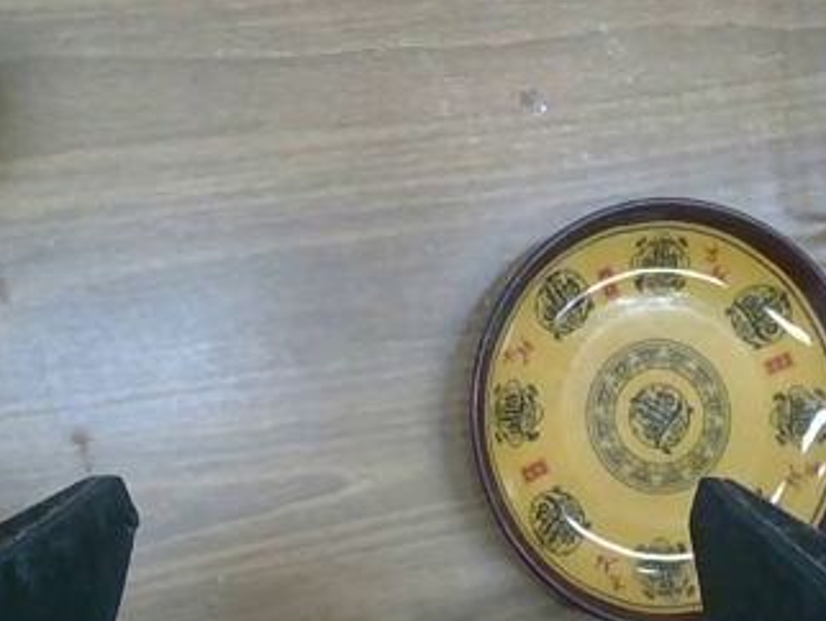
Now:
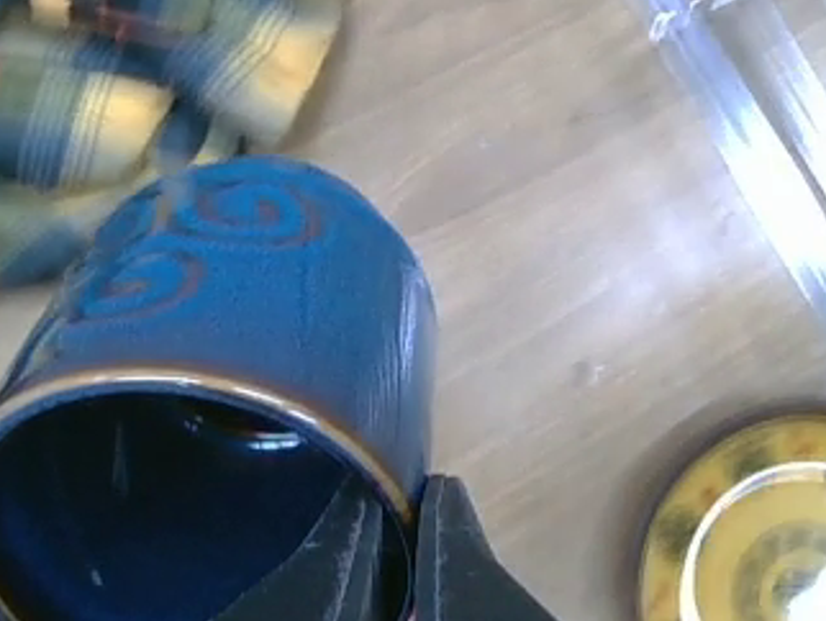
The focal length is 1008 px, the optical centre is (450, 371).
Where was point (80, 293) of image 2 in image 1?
moved
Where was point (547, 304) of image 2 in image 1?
[520, 21]
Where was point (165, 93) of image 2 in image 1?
out of view
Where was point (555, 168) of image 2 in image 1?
out of view
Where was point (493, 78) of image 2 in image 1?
out of view
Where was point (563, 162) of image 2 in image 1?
out of view
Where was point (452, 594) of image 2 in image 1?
on the gripper
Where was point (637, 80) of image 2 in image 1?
out of view
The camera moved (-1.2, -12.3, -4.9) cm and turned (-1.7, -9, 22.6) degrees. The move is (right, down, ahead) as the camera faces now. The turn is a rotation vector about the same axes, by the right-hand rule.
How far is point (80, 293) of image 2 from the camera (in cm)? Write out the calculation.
Match in image 1: it moved, so can't triangulate
Depth ≈ 14.2 cm
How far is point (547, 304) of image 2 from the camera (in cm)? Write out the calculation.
Match in image 1: (520, 21)
Lens distortion: small
Without the rotation = (520, 21) rotated by (1.7, 9, -22.6) degrees = (529, -48)
Parallax in y = -48 - 304 = -352 px
Pixels from centre = -48 - 371 = -419 px
Depth = (focal length × move down - pixels from centre × move ahead) / parallax = (1008 × (-12.3) - (-419) × (-4.9)) / (-352) = (-12398.4 - 2053.1) / (-352) = -14451.5 / (-352) = 41.1 cm
